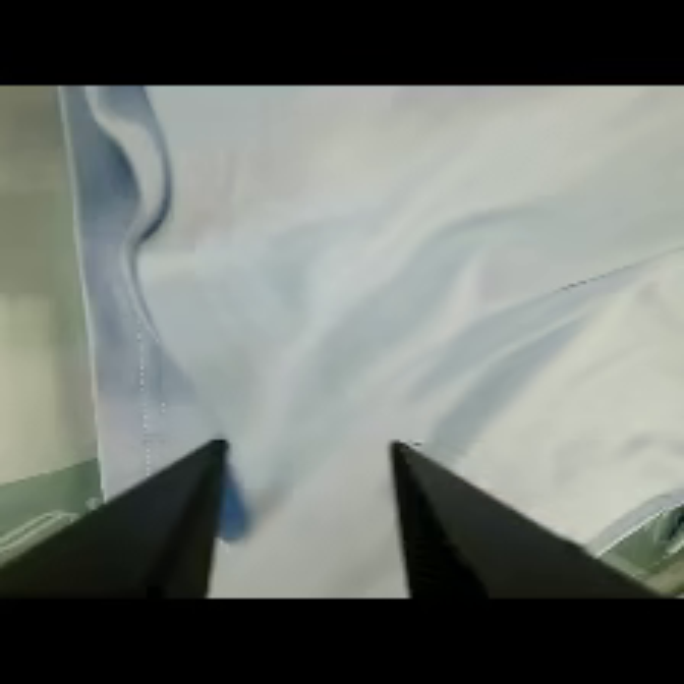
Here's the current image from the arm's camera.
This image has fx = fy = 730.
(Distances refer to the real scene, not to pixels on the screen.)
Going straight from point (548, 172) to point (38, 429) covers 19.2 centimetres.
Of point (102, 316) and point (548, 172), nearest the camera position is point (102, 316).
Seen from the camera, point (38, 429) lies at a depth of 19.5 centimetres.
The direct distance between point (102, 316) and point (493, 227) works out to 14.3 centimetres.
Weighing point (453, 190) against point (337, 480) for camera distance, the nearer is point (453, 190).
The camera is separated from point (603, 105) by 26.4 centimetres.
The depth at point (493, 227) is 26.2 centimetres.
The estimated distance from point (603, 105) to point (337, 480) is 16.8 centimetres.
